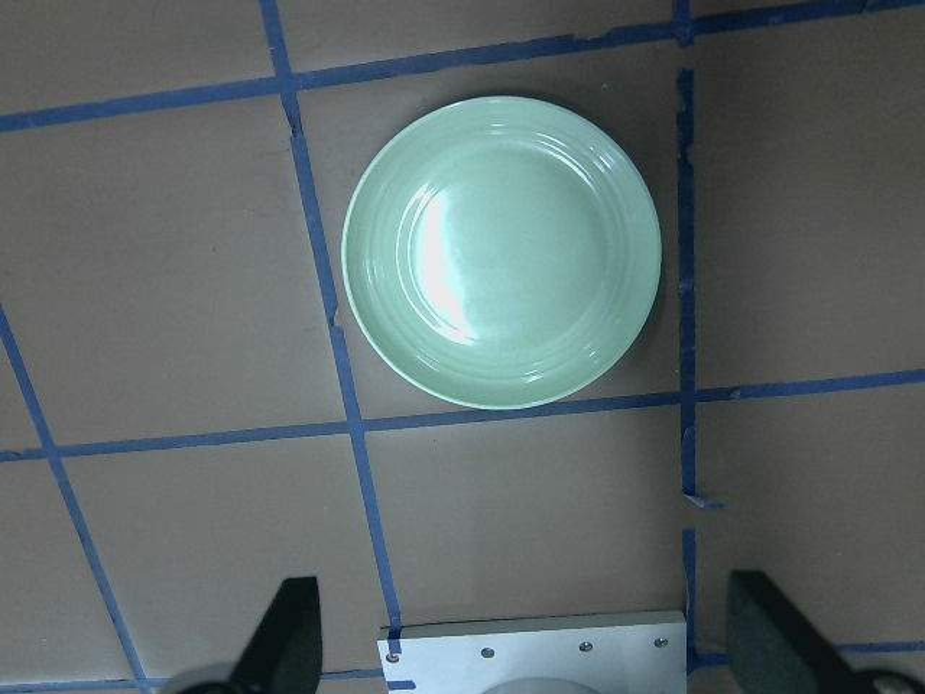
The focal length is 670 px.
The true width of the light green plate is 20 cm.
